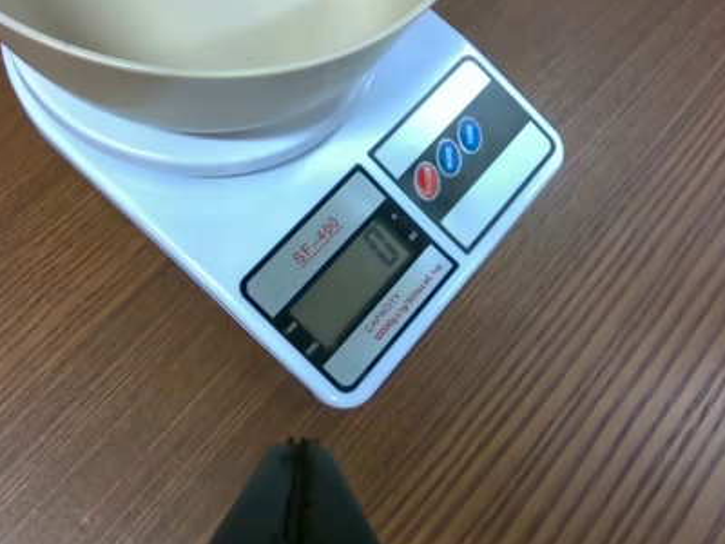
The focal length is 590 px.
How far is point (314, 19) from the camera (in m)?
0.22
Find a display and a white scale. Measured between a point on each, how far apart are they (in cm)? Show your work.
Display: pixel (338, 300), depth ≈ 21.5 cm
White scale: pixel (334, 216), depth ≈ 22.0 cm
Offset in the image plane ≈ 3.1 cm
Depth offset = 22.0 − 21.5 = 0.5 cm
Distance = √(offset in the image plane² + depth offset²) = √(3.1² + 0.5²) = 3.1 cm
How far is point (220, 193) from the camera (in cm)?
21.4
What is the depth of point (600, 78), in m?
0.28
